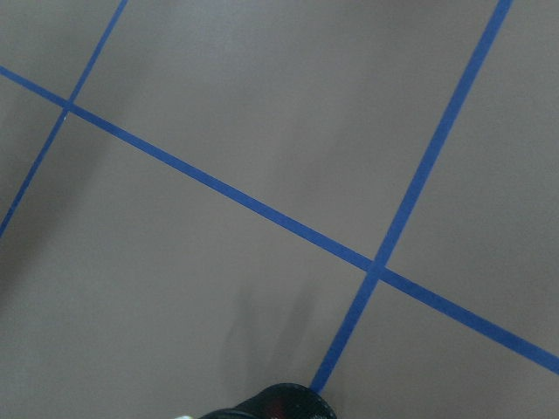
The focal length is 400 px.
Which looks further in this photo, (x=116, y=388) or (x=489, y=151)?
(x=116, y=388)

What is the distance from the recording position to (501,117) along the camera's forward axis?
0.30 m

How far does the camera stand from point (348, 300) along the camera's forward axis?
0.32 m

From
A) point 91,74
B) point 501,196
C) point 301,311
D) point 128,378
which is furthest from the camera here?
point 91,74

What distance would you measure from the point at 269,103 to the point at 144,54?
174 mm

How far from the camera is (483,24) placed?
322mm

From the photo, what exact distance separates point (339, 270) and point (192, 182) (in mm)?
166

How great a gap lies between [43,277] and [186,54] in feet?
0.94

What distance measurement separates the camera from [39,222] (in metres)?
0.45

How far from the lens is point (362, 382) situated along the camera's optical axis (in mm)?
300

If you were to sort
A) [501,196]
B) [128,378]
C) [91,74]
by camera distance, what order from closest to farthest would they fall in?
[501,196] → [128,378] → [91,74]

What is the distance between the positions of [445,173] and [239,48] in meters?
0.23

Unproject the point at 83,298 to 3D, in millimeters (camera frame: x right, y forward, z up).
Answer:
(-200, 409, -93)

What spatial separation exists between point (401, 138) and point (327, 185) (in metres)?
0.07

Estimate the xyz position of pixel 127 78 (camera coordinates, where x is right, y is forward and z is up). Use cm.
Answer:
(-17.1, 45.2, 14.6)

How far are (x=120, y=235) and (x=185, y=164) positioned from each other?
0.323ft

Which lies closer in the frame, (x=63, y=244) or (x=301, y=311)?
(x=301, y=311)

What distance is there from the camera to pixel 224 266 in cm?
36.0

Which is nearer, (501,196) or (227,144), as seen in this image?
(501,196)

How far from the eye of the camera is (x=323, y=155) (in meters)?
0.35

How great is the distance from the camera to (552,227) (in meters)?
0.28

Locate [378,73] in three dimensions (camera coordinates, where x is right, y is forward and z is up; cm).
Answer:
(8.5, 34.6, 11.6)

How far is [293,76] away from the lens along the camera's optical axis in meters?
0.38
